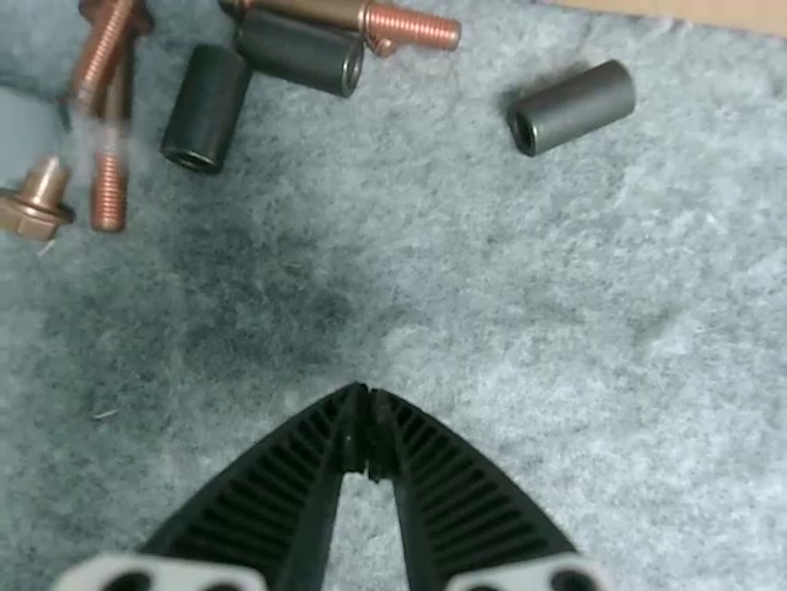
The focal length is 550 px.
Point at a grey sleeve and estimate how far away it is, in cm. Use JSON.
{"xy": [572, 107], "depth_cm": 16.2}
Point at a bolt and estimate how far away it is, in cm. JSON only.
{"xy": [369, 21], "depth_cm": 16.4}
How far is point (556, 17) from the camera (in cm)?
18.1
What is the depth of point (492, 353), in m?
0.163
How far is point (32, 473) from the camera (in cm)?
15.5
